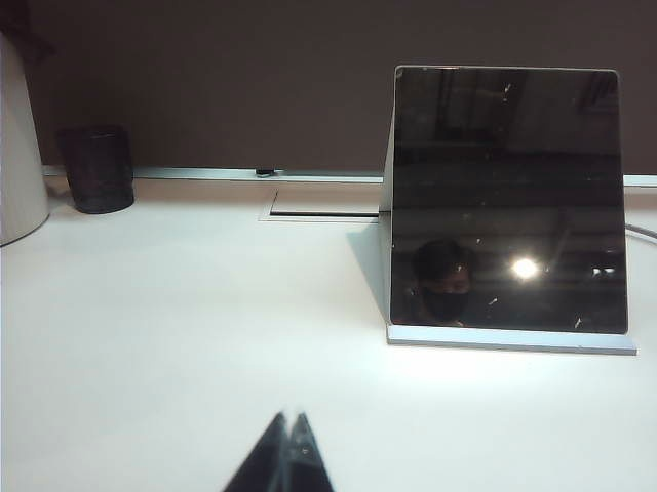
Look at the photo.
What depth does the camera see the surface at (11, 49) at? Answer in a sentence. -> It's roughly 46.8 cm from the lens.
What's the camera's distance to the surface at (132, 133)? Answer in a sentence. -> It's roughly 69.8 cm from the lens.
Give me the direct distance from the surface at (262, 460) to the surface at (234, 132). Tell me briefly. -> Somewhere around 65.1 cm.
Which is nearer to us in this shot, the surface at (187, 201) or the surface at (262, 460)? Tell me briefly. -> Closer: the surface at (262, 460)
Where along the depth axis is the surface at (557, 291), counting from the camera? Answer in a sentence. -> That's 38.9 cm.
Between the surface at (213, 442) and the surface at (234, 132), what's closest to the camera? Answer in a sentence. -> The closer one is the surface at (213, 442).
